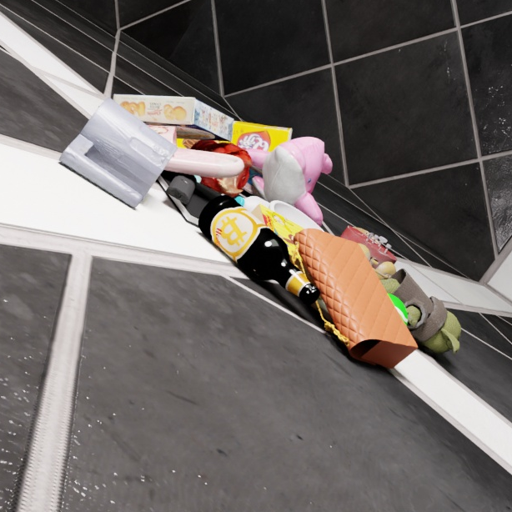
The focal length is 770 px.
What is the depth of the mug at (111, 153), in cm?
91.8
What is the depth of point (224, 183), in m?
1.215
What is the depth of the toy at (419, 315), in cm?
116.3
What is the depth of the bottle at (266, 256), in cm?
93.3
